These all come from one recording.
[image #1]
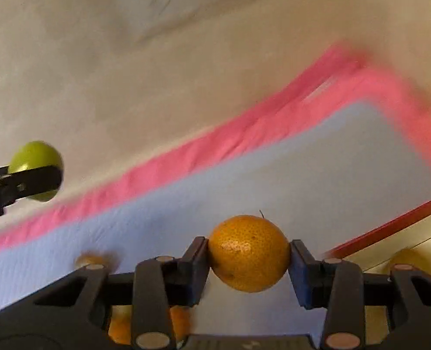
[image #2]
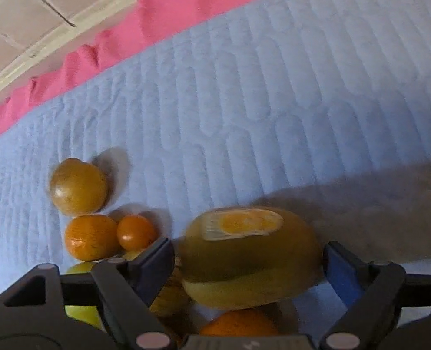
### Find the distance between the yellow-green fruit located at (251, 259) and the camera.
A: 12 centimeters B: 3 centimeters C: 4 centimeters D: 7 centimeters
A

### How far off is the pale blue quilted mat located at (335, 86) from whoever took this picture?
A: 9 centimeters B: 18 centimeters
B

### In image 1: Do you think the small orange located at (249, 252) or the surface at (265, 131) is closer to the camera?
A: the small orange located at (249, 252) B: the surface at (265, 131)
A

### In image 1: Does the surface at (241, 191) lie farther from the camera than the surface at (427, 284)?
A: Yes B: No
A

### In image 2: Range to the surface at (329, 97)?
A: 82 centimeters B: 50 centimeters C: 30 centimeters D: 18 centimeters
D

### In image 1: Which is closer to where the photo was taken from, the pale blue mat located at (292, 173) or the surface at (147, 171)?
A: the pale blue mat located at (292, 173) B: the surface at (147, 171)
A

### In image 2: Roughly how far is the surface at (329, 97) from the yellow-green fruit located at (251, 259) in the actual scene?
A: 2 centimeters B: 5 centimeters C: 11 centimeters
C

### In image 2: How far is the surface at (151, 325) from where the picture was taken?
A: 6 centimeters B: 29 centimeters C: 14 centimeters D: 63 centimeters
A

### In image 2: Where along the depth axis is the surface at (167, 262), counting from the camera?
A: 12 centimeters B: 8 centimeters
A

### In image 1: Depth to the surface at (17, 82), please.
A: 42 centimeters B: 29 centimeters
A

